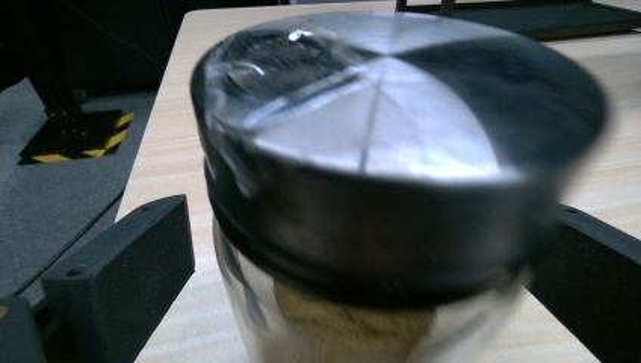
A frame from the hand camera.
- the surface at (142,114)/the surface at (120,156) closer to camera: surface at (120,156)
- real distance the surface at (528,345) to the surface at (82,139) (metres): 1.52
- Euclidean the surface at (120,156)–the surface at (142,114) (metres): 0.32
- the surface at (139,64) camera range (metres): 1.48
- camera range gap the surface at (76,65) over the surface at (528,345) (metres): 1.25
